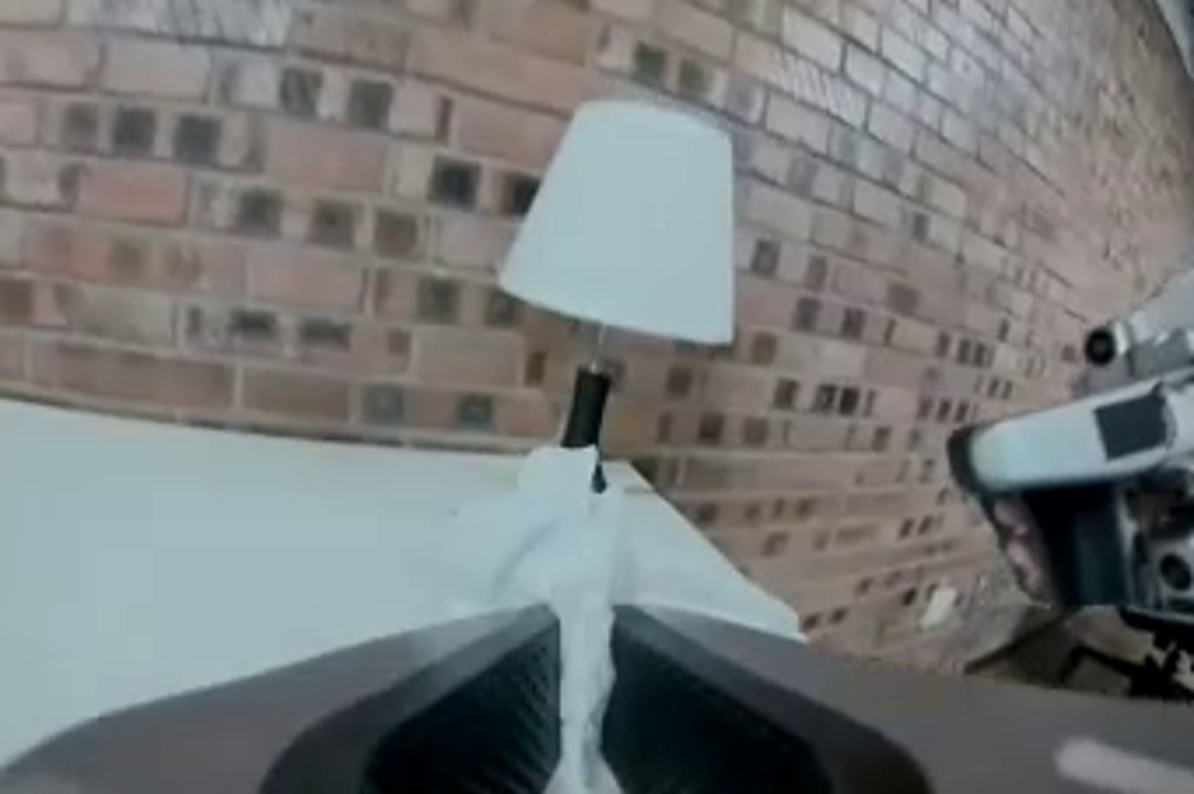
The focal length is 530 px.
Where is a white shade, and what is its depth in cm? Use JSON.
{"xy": [628, 229], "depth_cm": 39.0}
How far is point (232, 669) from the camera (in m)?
0.232
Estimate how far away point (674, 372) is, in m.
0.664
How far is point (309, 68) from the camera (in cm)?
45.8
